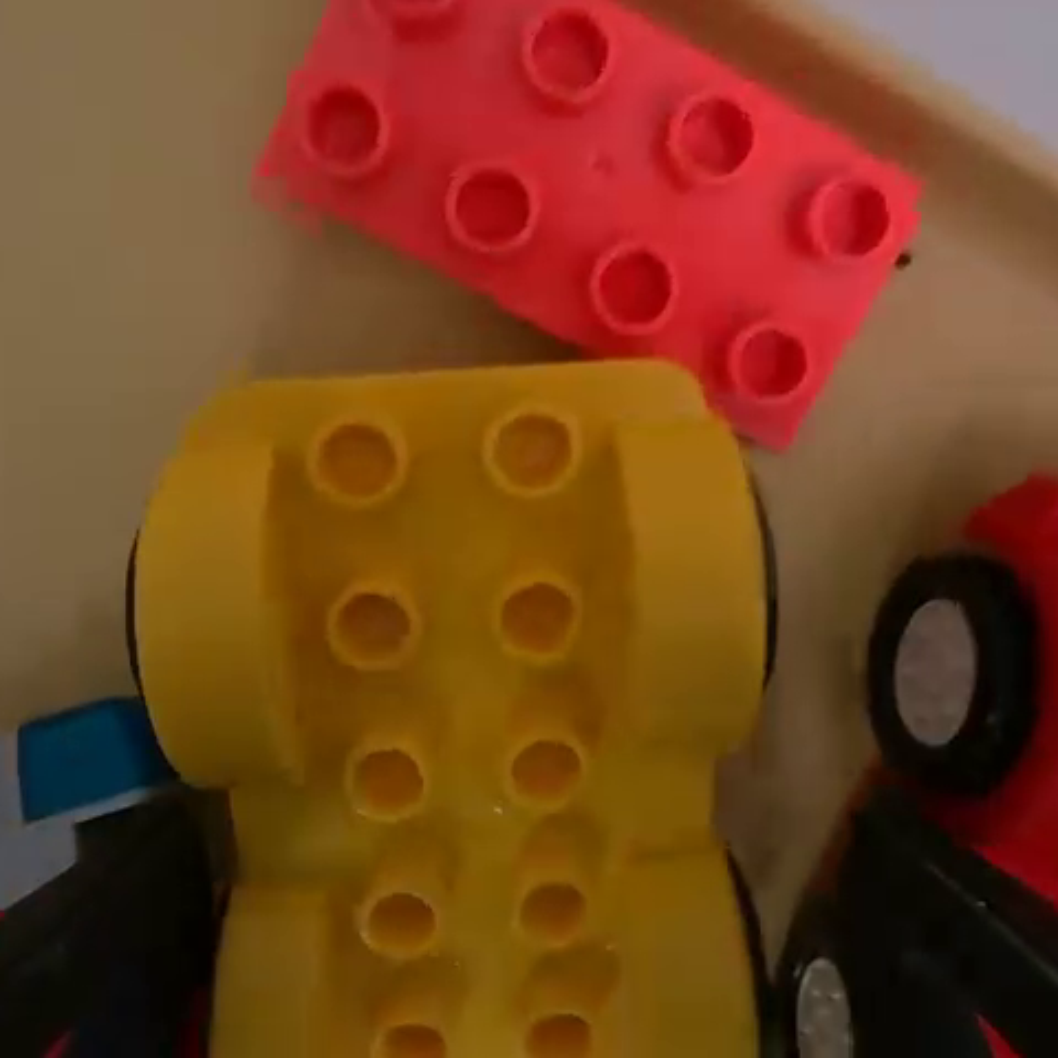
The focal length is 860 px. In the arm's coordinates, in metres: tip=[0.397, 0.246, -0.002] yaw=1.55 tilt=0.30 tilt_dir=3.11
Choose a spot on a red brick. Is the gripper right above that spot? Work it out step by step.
Red brick: at (596, 190)
Where the gripper would land: (521, 849)
Error right in the picture ~ 0.008 m
Error up in the picture ~ 0.071 m
Picture right, in the arm's axes = (cos(yaw), sin(yaw)) = (cos(1.55), sin(1.55)) = (0.021, 1.000)
Picture up, in the arm's axes = (-sin(yaw), cos(yaw)) = (-1.000, 0.021)
Move = error right * picture right + error up * picture up = 0.008 * (0.021, 1.000) + 0.071 * (-1.000, 0.021) = (-0.071, 0.009) m
Goal = tip + move = (0.397, 0.246) + (-0.071, 0.009) = (0.326, 0.255) m
Distance to move = sqrt((-0.071)**2 + 0.009**2) = 0.072 m
Lined up (within 0.02 m)? 0.072 >= 0.02, so no
